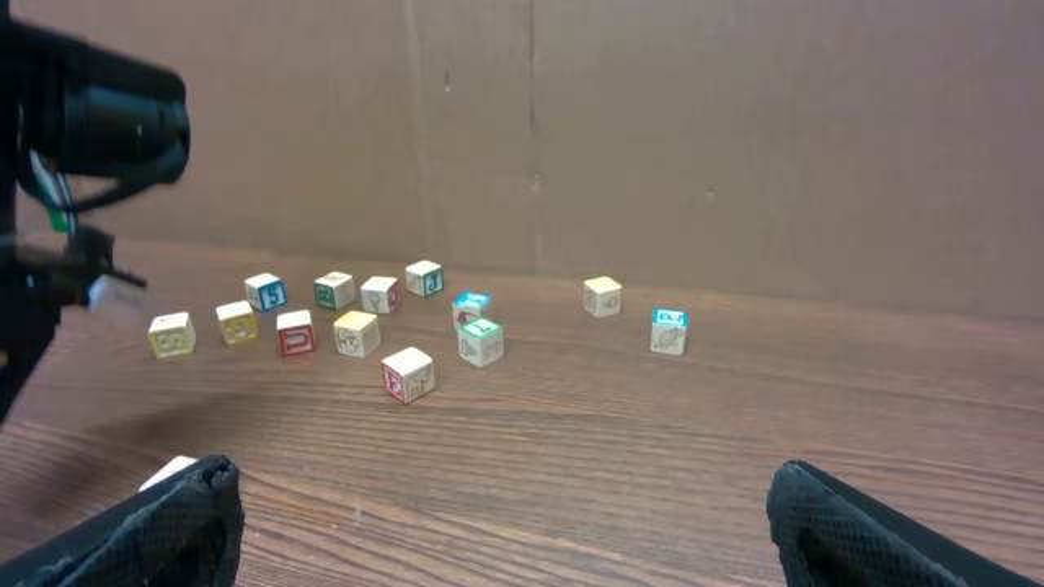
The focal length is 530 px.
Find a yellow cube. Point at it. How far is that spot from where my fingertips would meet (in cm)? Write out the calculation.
Where the fingertips would meet: at (516, 485), depth: about 9.5 cm
Yellow cube: at (237, 318), depth: about 50.8 cm
Ahead = object depth - fingertip depth = 50.8 - 9.5 = 41.3 cm
Right of the fingertips: about -27.0 cm
Down from the fingertips: about -0.8 cm
Straight-line distance = sqrt(ahead^2 + right^2 + down^2) = sqrt(41.3^2 + (-27.0)^2 + (-0.8)^2) = 49.3 cm
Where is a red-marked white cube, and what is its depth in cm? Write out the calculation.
Position in the image: (296, 320)
Edges: (292, 312), (299, 352)
Size in the image = sqrt((299 - 292)^2 + (352 - 312)^2) = 41 px
True size: about 3.8 cm
Distance from the camera = focal length * true size / size in the image = 530 * 3.8 / 41 = 49.1 cm
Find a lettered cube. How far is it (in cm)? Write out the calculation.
Position in the image: (408, 366)
Edges: (384, 387), (431, 363)
Size in the image = sqrt((431 - 384)^2 + (387 - 363)^2) = 53 px
True size: about 4.2 cm
Distance from the camera = focal length * true size / size in the image = 530 * 4.2 / 53 = 42.0 cm
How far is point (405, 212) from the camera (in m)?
0.671
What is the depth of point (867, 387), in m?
0.426
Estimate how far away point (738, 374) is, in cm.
44.9
